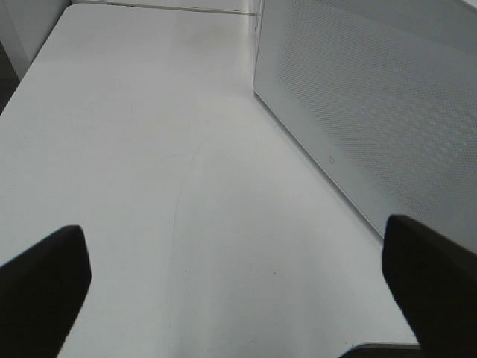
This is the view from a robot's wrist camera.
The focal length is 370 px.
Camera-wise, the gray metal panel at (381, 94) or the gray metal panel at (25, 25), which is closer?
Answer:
The gray metal panel at (381, 94).
